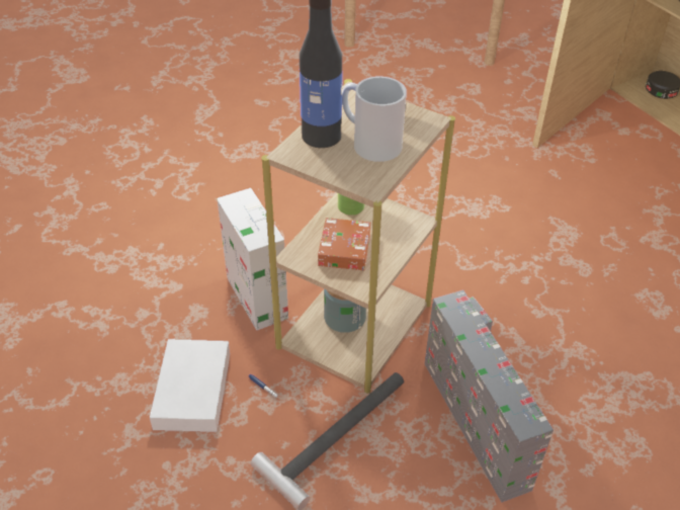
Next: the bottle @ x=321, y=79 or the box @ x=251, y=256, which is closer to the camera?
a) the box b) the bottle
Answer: b) the bottle
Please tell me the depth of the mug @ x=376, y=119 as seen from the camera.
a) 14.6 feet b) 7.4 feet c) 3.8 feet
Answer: c) 3.8 feet
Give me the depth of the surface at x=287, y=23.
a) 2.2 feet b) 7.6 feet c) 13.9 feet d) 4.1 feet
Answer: b) 7.6 feet
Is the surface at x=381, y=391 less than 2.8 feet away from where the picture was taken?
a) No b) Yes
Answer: a) No
